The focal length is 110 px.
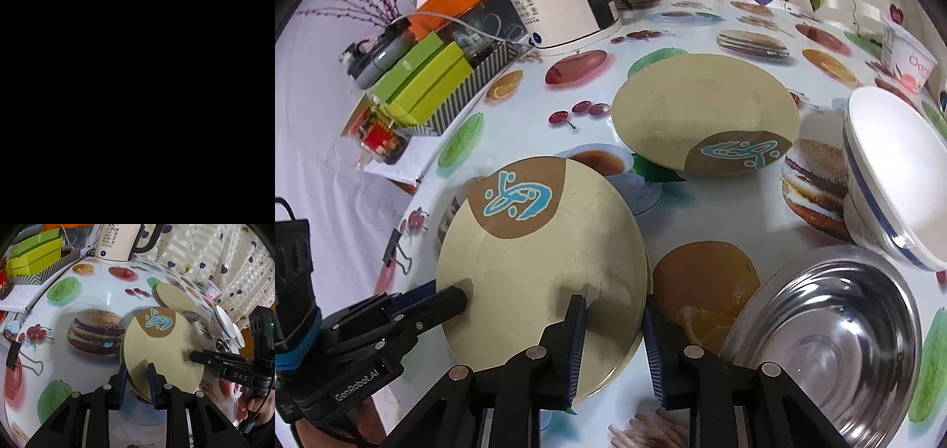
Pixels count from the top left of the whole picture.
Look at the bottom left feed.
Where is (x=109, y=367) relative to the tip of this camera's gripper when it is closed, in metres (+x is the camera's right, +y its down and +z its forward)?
(-0.037, 0.004, 0.009)

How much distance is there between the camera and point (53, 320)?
13.8 cm

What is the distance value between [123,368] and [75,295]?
0.179 metres

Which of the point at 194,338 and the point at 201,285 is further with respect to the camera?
the point at 201,285

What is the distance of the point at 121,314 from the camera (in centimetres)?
19.1

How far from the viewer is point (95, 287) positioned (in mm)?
205

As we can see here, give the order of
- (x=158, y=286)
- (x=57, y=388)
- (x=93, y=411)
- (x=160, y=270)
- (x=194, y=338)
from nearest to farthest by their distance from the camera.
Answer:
(x=93, y=411) → (x=57, y=388) → (x=194, y=338) → (x=158, y=286) → (x=160, y=270)

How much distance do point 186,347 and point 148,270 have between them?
343mm

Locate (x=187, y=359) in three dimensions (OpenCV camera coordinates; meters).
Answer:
(0.086, 0.034, 0.163)

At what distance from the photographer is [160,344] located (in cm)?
15.6

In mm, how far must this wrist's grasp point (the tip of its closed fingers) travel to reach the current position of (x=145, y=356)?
19

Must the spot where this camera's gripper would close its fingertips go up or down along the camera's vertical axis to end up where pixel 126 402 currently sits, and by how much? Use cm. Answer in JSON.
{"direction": "down", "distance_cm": 4.9}

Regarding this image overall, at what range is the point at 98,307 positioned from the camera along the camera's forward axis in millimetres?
181

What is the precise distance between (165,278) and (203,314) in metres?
0.201

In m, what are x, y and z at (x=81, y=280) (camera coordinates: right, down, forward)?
(-0.134, -0.146, 0.203)

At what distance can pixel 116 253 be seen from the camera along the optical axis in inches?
10.04

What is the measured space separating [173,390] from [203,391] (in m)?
0.162

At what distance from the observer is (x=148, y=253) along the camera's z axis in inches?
16.96

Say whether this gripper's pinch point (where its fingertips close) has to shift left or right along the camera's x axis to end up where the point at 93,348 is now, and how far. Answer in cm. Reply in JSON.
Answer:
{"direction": "left", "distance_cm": 6.3}

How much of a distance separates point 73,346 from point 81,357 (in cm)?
2.1

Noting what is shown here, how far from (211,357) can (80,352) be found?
0.193 metres

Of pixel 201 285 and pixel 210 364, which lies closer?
pixel 210 364

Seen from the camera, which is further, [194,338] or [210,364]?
[194,338]

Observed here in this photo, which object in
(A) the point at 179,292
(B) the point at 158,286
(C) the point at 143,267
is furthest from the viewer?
(C) the point at 143,267

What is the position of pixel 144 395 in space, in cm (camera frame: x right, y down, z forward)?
(0.9, 6.4, 10.9)

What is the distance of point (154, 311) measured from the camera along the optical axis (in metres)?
0.157

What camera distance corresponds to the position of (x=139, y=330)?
0.466 ft
